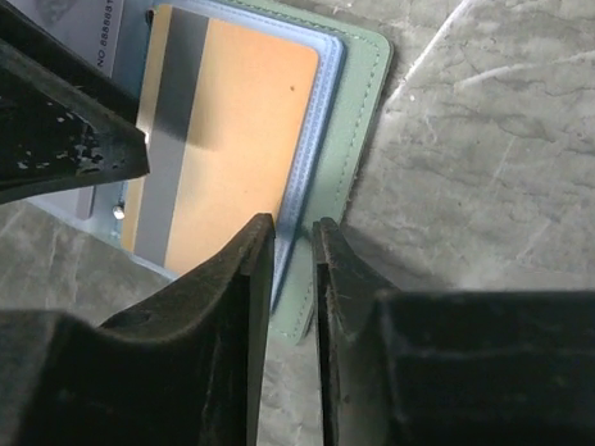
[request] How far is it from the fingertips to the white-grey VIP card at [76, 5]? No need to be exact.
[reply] ~4 inches
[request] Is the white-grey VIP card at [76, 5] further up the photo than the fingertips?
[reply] yes
